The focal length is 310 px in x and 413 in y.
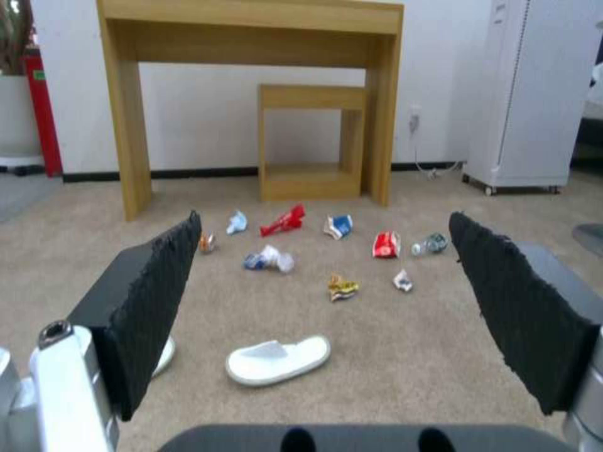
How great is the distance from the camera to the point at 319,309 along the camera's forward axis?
0.935m

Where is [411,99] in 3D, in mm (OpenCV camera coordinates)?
(801, -690, 2220)

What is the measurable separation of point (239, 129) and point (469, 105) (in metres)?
1.746

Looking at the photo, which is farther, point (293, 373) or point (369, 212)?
point (369, 212)

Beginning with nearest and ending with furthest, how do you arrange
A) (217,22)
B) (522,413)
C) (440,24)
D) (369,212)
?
(522,413) < (217,22) < (369,212) < (440,24)

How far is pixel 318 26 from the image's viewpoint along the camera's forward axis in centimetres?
142.0

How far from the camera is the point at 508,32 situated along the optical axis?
1.695 metres

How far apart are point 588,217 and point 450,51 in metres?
1.170

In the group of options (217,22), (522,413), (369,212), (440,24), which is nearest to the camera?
(522,413)

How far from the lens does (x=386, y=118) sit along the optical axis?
5.203ft

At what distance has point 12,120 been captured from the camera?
1.911m

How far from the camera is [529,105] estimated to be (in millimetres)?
1739

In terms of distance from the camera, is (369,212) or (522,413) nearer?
(522,413)

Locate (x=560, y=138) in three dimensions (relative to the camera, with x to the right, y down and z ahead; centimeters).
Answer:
(157.8, -39.1, 182.5)

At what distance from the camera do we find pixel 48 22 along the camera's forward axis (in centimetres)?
169.9

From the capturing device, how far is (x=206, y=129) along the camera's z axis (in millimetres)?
2008

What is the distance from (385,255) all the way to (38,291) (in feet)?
4.001

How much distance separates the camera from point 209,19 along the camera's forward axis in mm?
1327

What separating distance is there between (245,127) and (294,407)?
1645mm

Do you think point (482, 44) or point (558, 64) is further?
point (482, 44)

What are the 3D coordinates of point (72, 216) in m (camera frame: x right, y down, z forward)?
(-1.145, -0.027, 1.480)

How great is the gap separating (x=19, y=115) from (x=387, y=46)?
2.292 metres

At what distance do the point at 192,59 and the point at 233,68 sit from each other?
341 mm
